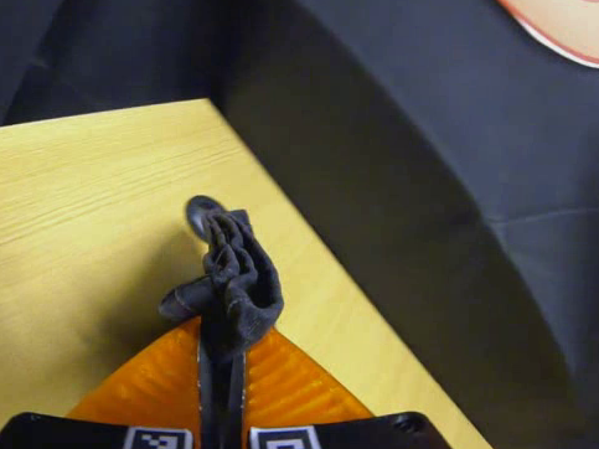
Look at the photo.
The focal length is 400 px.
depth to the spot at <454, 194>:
378 mm
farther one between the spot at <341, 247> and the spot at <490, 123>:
the spot at <341, 247>
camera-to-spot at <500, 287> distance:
389 mm
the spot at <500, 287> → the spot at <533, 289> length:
40 mm
